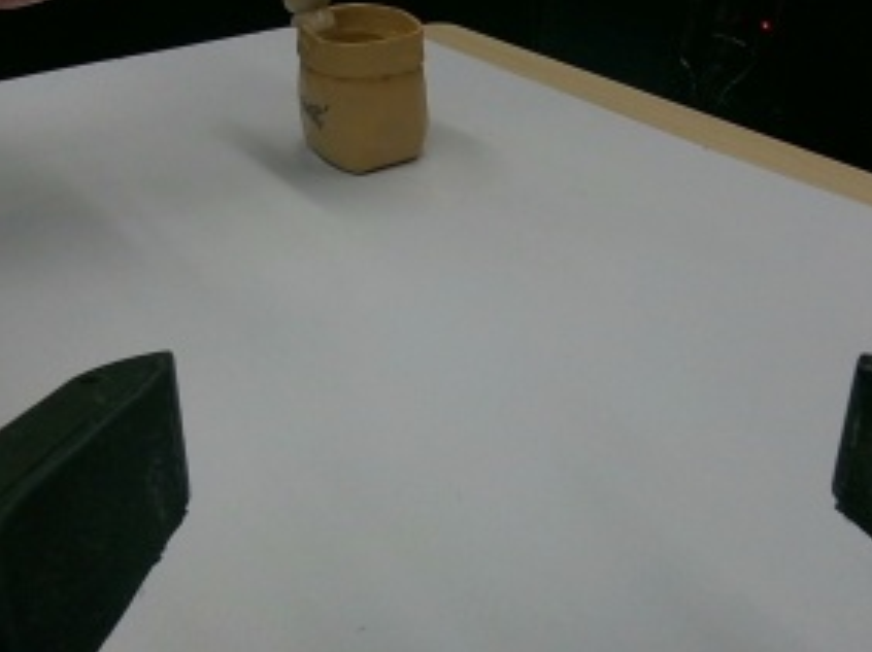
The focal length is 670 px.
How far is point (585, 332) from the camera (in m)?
0.29
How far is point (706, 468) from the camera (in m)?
0.23
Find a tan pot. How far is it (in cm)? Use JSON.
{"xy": [363, 60], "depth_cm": 35.9}
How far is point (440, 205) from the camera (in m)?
0.38
